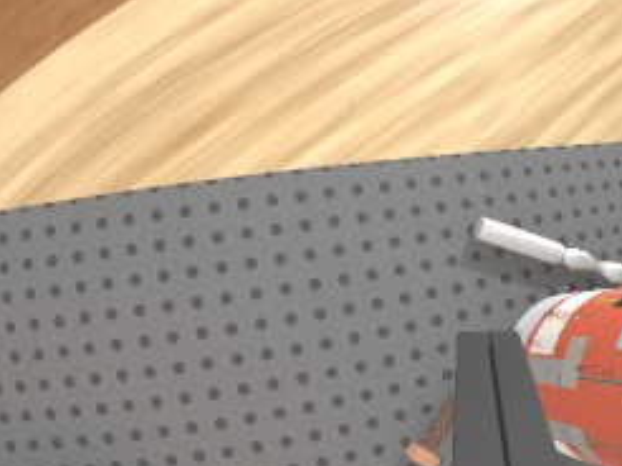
The spot at pixel <173, 196> and the bolt at <433, 436> sit about 0.12 m from each other.
The camera is separated from the bolt at <433, 436> by 0.16 m.
Looking through the camera, the spot at pixel <67, 214> is about 0.17 m away.
The camera's distance to the spot at pixel <266, 224> comes out to 0.17 m.
Given the spot at pixel <519, 74> and the spot at pixel <173, 196>, the farther one from the lens is the spot at pixel <519, 74>.
From the viewpoint of this photo, the spot at pixel <120, 365> is 0.16 m away.
